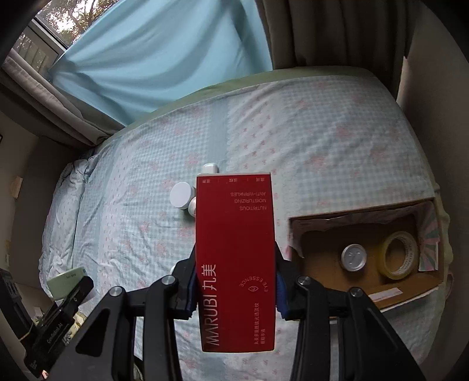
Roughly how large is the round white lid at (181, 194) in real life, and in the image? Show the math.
Real span ≈ 6.9 cm
Opposite edges: (174, 206), (188, 183)
Span in the image = √((188 − 174)² + (206 − 183)²) = 27 px
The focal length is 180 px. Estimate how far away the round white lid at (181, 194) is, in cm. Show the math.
Distance from the camera = focal length × real span ÷ span in the image = 180 × 6.9 ÷ 27 = 46.0 cm
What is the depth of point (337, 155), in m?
0.373
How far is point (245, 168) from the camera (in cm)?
45.5
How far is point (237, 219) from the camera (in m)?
0.089
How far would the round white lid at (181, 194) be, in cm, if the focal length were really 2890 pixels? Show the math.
Distance from the camera = focal length × real span ÷ span in the image = 2890 × 6.9 ÷ 27 = 738.6 cm
